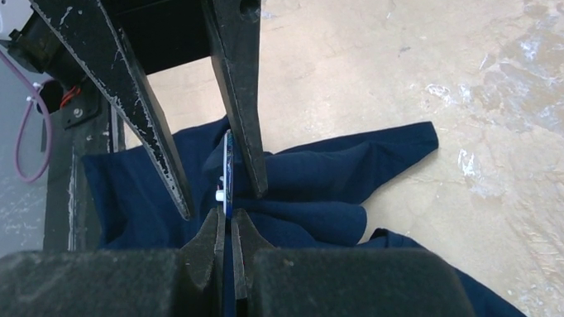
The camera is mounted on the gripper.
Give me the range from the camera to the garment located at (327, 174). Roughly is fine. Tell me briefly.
The garment located at (327, 174) has a depth from the camera of 14 in.
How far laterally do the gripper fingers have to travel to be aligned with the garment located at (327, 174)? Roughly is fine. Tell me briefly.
Taken left-right from the claw, the garment located at (327, 174) is located 4 in right.
